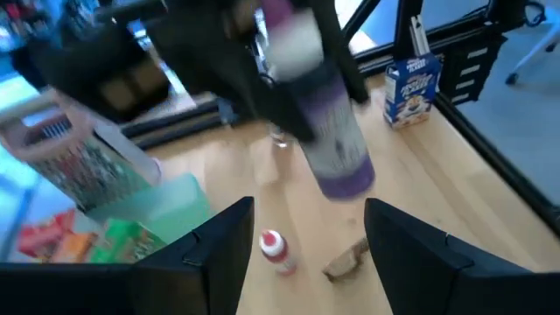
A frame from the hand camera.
(1) If a lamp at the camera lit two equally pale objects, which would get less light, the purple bottle at (308, 73) or the red-capped jar?
A. the red-capped jar
B. the purple bottle
Solution: A. the red-capped jar
(2) If the red-capped jar and the purple bottle at (308, 73) swapped places, would the red-capped jar end up closer to the camera than it is now?
A. no
B. yes
Solution: B. yes
(3) Scanning the photo from top to bottom, which of the purple bottle at (308, 73) or the red-capped jar would you reach last?
A. the purple bottle
B. the red-capped jar
Solution: B. the red-capped jar
